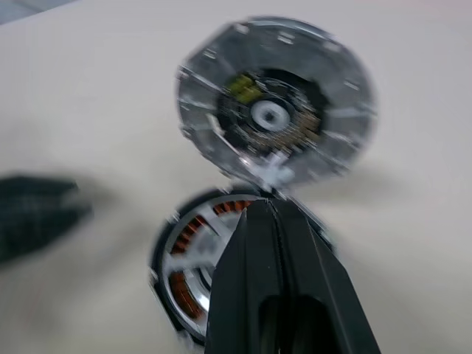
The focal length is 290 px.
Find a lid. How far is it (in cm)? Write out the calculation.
Location: (276, 101)
Edge pixels: (182, 123), (368, 79)
Size in the image = sqrt((368 - 182)^2 + (123 - 79)^2) = 191 px
True size: about 9.0 cm
Depth = focal length * true size / size in the image = 290 * 9.0 / 191 = 13.7 cm
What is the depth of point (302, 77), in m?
0.129
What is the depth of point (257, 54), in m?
0.126
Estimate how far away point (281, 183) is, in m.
0.165
